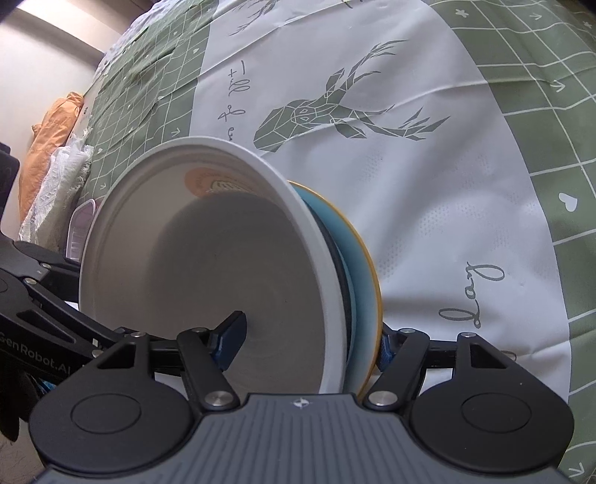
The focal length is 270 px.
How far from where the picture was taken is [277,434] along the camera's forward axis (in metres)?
0.045

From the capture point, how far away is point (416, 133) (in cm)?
17.2

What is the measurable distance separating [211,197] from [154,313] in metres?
0.078

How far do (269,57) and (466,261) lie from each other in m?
0.289

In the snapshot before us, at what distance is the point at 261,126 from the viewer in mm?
242

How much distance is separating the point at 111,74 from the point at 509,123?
105.7 centimetres

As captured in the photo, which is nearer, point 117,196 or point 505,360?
point 505,360

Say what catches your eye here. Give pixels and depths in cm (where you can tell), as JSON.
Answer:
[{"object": "white bowl", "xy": [208, 260], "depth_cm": 13.9}, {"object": "blue plate", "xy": [363, 271]}]

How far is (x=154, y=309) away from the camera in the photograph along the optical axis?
0.469ft

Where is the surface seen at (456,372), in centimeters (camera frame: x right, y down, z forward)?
(4.1, 3.2, 6.0)

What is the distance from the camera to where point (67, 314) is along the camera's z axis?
0.276 feet

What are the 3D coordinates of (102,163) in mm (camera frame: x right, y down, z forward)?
(-374, -165, 406)

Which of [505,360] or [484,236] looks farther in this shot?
[484,236]

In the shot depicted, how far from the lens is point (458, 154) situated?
0.514ft

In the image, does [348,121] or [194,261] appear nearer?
[194,261]

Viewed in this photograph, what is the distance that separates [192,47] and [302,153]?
14.89 inches

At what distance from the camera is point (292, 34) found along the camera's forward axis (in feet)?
0.828

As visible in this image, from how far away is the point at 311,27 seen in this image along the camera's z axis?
24.2cm
